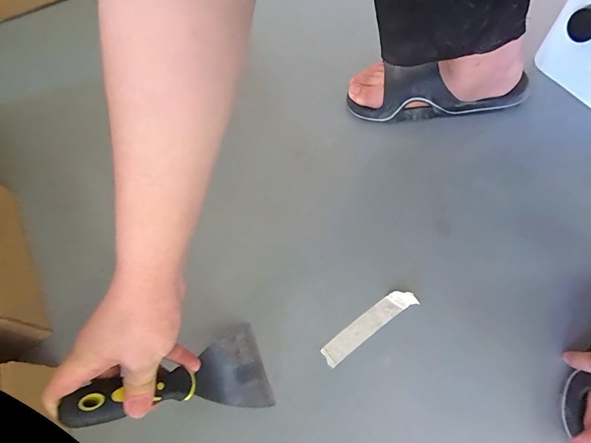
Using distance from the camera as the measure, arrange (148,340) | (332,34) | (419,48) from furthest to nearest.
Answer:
(332,34) → (419,48) → (148,340)

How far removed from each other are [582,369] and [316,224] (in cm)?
36.7

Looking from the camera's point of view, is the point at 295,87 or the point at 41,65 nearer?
the point at 295,87

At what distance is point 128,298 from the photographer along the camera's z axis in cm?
25.8

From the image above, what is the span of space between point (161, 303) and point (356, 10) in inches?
30.71

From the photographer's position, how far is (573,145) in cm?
54.2

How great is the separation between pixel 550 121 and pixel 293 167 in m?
0.436

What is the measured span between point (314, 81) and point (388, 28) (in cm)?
42.5

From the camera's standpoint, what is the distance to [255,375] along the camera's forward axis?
38.8 centimetres

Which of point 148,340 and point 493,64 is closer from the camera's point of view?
point 148,340

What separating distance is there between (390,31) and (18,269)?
61.9 centimetres

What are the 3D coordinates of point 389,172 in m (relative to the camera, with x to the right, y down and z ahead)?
(0.162, -0.084, 0.575)

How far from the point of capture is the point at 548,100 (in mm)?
566

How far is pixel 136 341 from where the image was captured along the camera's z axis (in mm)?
256

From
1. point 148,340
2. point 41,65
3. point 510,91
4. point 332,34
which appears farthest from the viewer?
point 41,65

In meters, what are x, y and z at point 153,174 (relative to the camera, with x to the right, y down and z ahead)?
(-0.100, -0.033, 0.239)

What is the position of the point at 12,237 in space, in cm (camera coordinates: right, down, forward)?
(-41.9, 2.4, 50.5)

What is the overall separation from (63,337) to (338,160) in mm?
532

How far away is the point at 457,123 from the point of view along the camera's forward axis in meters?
0.574

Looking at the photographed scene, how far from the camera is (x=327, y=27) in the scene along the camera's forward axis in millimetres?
765

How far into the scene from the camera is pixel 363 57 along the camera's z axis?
834 millimetres

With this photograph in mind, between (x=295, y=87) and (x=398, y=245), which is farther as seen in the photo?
(x=295, y=87)

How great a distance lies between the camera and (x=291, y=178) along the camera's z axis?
541 mm
